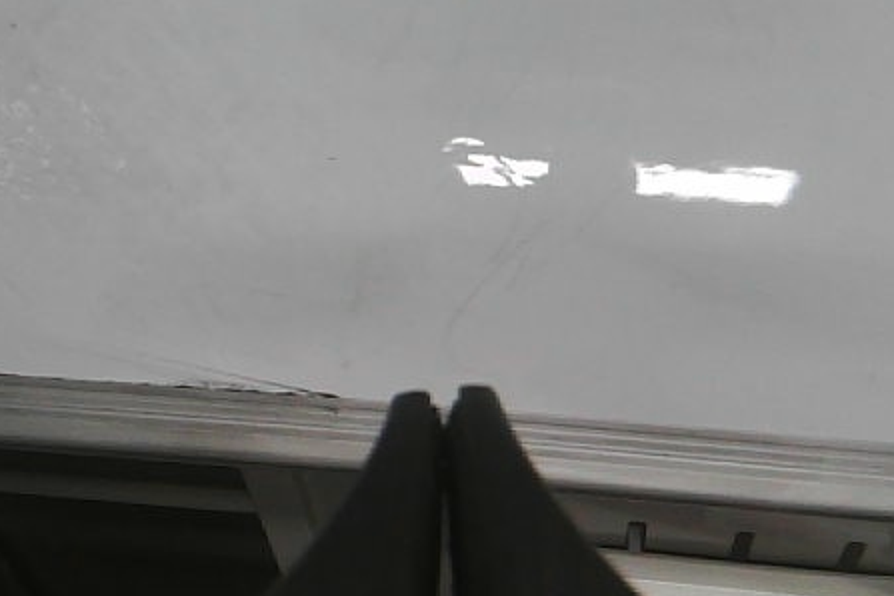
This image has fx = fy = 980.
wrist-cam end effector alignment to the large glossy white-grey whiteboard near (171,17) ... Left by 7 centimeters and up by 2 centimeters.
tool tip to the large glossy white-grey whiteboard along axis ... 18 centimeters.
